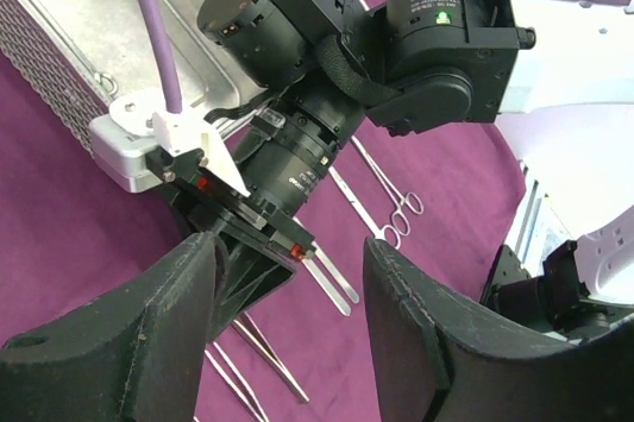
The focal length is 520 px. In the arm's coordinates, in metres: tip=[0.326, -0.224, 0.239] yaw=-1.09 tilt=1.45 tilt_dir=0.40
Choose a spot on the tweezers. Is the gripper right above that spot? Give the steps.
Tweezers: pixel (244, 392)
Spot straight below the gripper: (67, 370)
Offset right in the image ≈ 0.124 m
Offset up in the image ≈ 0.001 m
Image right, in the arm's axes = (cos(yaw), sin(yaw)) = (cos(-1.09), sin(-1.09)) = (0.462, -0.887)
Image up, in the arm's axes = (-sin(yaw), cos(yaw)) = (0.887, 0.462)
Move = offset right · image right + offset up · image up = 0.124 · (0.462, -0.887) + 0.001 · (0.887, 0.462) = (0.058, -0.110) m
Goal = tip + move = (0.326, -0.224) + (0.058, -0.110) = (0.384, -0.334) m
Length of the move = √(0.058² + (-0.110)²) = 0.124 m
Lined up (within 0.02 m)? 0.124 ≥ 0.02, so no
